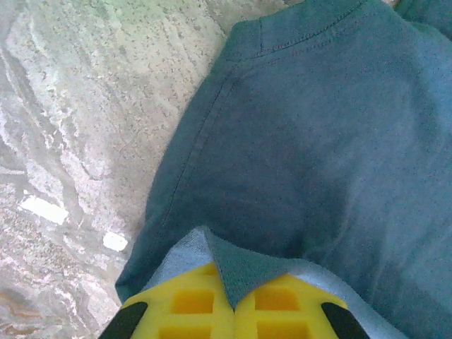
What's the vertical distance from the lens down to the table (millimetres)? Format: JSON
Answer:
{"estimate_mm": 170}
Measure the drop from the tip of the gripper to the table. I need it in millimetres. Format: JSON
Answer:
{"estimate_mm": 93}
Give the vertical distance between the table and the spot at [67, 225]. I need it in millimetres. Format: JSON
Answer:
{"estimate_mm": 0}
